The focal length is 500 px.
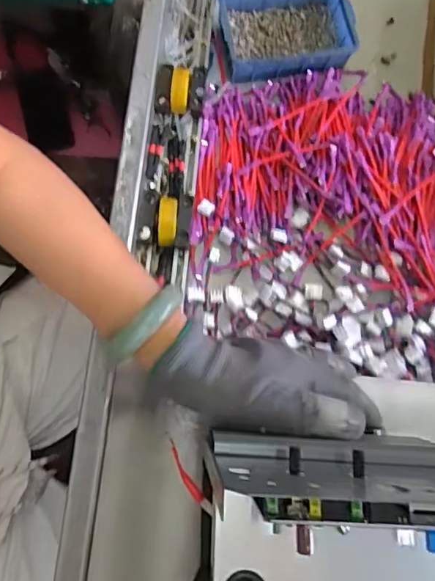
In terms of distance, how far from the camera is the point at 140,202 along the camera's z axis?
47.5cm

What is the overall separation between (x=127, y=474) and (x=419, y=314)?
312mm

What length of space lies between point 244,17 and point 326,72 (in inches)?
4.65

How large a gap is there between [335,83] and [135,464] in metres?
0.439

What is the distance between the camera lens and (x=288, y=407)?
0.340 m

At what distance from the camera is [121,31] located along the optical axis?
53.4 cm

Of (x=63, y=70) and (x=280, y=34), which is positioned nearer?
(x=280, y=34)

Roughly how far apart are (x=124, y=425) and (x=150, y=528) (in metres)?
0.077

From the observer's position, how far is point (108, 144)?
0.867 m

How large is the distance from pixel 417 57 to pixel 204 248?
0.335 meters

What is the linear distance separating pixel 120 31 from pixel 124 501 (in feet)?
1.556

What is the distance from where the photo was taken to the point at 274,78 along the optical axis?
56.1cm

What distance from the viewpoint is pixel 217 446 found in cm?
32.1

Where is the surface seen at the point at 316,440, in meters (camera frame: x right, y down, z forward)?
(0.060, 0.088, 0.333)

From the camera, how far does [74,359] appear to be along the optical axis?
0.567 m

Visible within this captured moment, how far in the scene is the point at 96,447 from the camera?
1.399ft

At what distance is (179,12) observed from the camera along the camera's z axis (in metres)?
0.546

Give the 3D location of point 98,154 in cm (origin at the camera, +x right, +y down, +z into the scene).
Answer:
(-21.8, -25.2, 88.0)

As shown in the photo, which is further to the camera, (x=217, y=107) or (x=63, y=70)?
(x=63, y=70)

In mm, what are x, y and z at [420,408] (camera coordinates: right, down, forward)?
(169, 93, 455)
